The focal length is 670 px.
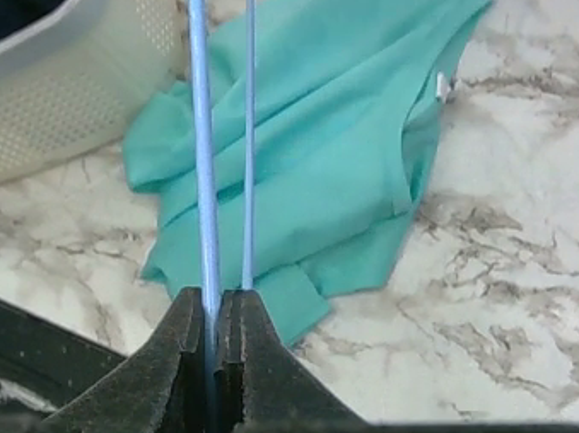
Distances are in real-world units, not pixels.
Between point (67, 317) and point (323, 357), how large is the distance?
0.791 ft

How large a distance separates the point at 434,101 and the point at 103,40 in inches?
10.03

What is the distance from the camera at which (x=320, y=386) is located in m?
0.091

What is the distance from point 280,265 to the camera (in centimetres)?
51.6

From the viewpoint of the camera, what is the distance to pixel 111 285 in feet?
1.978

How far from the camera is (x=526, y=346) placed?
0.502m

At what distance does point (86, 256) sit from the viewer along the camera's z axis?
61.8 centimetres

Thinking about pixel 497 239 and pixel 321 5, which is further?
pixel 321 5

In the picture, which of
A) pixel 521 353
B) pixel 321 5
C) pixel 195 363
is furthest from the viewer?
pixel 321 5

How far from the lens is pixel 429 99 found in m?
0.524

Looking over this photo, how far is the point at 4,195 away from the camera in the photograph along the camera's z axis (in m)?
0.660

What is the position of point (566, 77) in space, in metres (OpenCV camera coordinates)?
(0.219, -0.111, 0.546)

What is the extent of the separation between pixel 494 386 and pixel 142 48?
0.379 m

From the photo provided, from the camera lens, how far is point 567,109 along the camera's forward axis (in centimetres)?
53.9

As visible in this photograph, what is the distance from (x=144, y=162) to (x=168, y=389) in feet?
1.622

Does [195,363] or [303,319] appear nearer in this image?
[195,363]

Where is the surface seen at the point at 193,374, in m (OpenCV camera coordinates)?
(-0.014, 0.023, 0.097)
